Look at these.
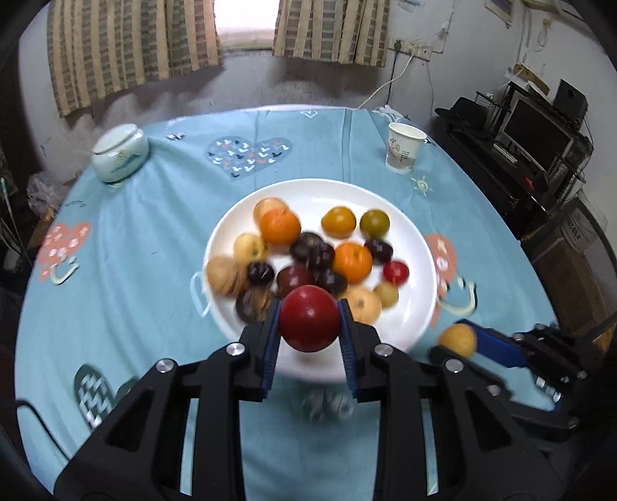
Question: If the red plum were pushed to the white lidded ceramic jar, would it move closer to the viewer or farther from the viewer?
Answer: farther

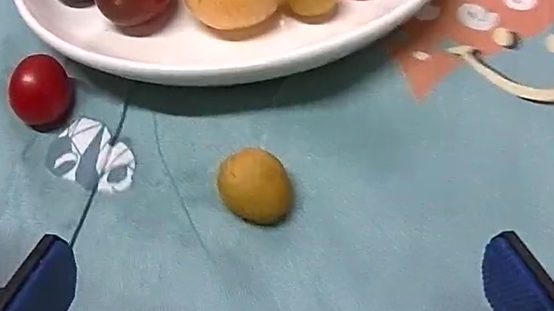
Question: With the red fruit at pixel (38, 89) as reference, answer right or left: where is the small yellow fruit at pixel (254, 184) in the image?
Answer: right

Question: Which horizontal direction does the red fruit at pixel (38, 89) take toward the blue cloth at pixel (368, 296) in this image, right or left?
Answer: right

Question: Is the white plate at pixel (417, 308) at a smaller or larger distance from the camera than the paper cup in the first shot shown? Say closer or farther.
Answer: closer

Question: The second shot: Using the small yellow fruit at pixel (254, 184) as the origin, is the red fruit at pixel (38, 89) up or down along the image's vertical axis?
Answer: up

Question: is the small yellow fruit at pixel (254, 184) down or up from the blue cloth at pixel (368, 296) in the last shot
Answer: up

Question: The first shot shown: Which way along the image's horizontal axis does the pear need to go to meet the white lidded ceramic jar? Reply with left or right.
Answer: left

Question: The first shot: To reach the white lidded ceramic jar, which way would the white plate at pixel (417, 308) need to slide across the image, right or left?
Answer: left

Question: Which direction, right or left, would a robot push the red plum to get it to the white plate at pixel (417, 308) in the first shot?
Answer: right

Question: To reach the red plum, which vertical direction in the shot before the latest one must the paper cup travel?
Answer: down

